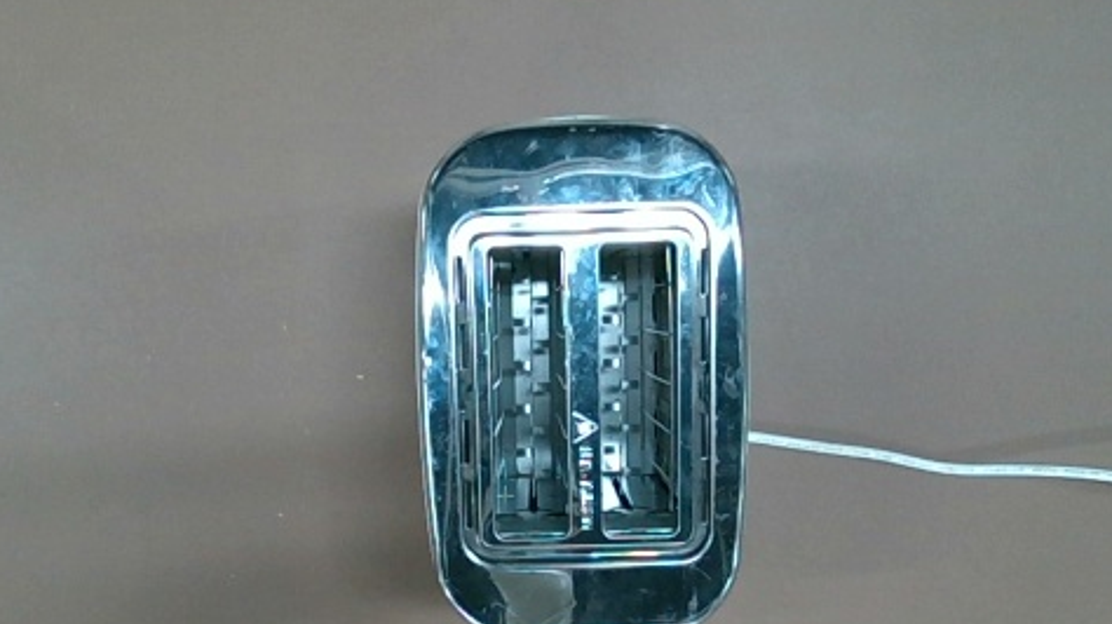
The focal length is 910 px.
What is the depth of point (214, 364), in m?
0.615
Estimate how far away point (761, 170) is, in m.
0.589
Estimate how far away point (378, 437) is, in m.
0.619
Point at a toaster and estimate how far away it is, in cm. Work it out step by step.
Pixel: (578, 409)
Opposite edges: (421, 385), (747, 374)
Apparent span = sqrt((747 - 421)^2 + (385 - 374)^2) = 326 px
Physical span: about 15.4 cm
Depth = focal length * physical span / apparent span = 910 * 15.4 / 326 = 43.0 cm
